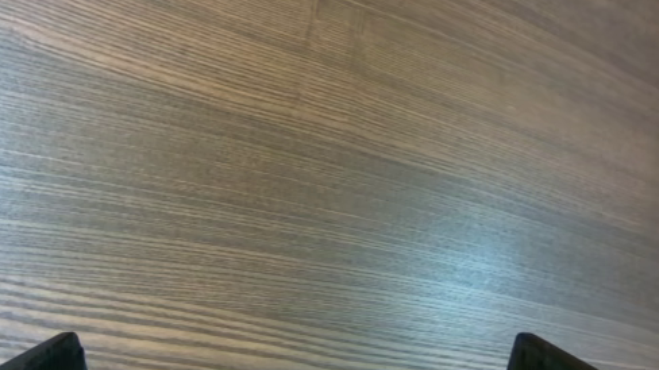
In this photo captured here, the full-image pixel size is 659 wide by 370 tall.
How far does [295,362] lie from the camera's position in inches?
10.47

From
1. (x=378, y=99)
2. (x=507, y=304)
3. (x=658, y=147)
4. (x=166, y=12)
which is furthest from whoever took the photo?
(x=658, y=147)

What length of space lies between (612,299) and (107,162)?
1.367ft

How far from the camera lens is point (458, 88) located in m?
0.35

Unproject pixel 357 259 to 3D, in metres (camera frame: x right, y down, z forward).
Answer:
(0.018, 0.050, 0.292)

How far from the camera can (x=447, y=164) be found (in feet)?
1.10

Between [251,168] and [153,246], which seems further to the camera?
[251,168]

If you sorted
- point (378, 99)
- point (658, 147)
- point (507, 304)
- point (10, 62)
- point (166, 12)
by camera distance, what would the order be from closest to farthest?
point (10, 62), point (166, 12), point (378, 99), point (507, 304), point (658, 147)

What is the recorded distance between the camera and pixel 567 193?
38.4cm

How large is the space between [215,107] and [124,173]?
2.61 inches

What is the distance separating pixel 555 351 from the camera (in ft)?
0.28

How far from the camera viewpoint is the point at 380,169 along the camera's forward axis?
30.9 cm

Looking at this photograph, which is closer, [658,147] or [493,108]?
[493,108]

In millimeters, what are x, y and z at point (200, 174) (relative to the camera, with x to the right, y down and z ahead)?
(-77, -6, 256)

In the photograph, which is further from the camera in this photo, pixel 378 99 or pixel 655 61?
pixel 655 61

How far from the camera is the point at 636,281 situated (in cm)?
40.9

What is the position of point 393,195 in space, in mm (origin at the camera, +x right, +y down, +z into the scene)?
(44, 7, 311)

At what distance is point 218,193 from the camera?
259 mm

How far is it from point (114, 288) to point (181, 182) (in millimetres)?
69

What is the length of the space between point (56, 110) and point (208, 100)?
83mm

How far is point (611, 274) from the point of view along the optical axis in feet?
1.30

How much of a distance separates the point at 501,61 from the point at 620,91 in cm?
14.7

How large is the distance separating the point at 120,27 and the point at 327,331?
222mm
